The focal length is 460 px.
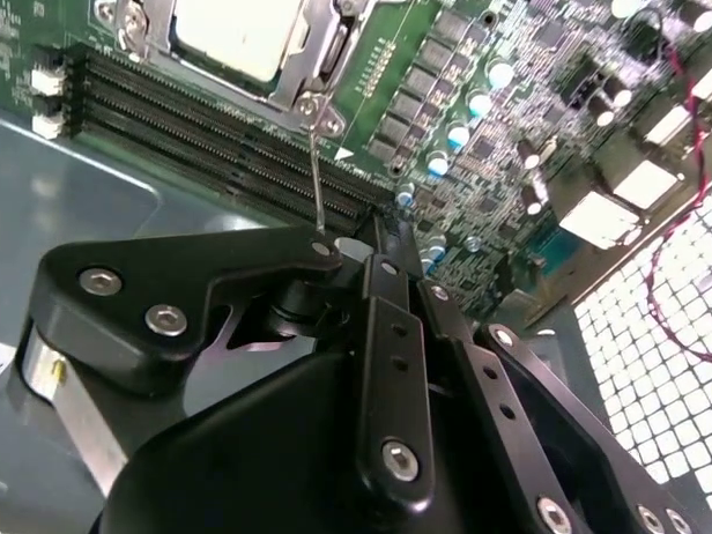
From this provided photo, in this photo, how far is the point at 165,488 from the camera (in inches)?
2.10

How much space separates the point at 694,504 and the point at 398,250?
10.1 cm

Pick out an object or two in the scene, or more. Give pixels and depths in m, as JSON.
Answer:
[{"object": "thin metal lever", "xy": [314, 164], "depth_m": 0.199}, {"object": "cpu", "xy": [243, 31], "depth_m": 0.162}]

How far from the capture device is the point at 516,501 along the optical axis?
66mm

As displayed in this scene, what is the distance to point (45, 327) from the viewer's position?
0.07 meters

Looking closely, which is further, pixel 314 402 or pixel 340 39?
pixel 340 39

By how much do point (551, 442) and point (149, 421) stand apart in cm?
8.2

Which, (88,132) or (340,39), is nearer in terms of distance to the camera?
(340,39)

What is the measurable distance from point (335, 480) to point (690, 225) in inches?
5.87

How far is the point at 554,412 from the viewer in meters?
0.10

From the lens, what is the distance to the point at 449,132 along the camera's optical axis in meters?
0.18

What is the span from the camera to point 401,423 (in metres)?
0.07

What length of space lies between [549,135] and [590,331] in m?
0.08

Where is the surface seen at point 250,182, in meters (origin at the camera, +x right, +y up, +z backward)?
(-0.049, 0.039, -0.210)

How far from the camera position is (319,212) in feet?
0.70

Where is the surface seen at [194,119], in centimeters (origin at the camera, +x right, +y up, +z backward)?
(-6.9, 6.3, -19.3)

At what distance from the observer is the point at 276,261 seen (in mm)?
100
